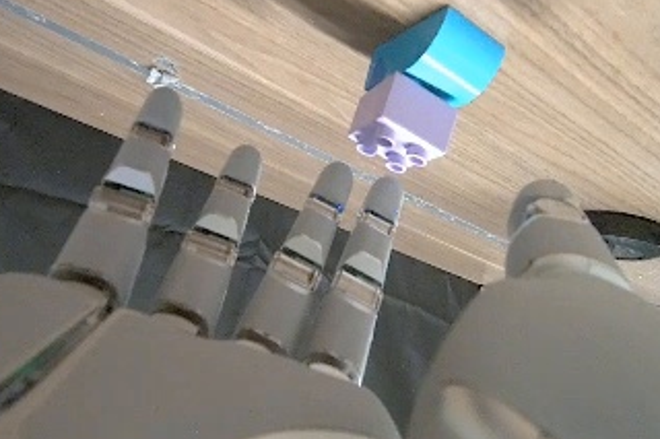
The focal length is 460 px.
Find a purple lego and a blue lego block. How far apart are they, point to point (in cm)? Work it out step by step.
Purple lego: at (403, 126), depth ≈ 17.8 cm
Blue lego block: at (444, 52), depth ≈ 17.0 cm
Gap in the image plane ≈ 2.7 cm
Depth gap = 17.8 - 17.0 = 0.8 cm
Total distance = √(gap in the image plane² + depth gap²) = √(2.7² + 0.8²) = 2.8 cm
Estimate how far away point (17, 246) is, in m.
0.518
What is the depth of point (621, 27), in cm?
15.3
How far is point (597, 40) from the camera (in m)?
0.162
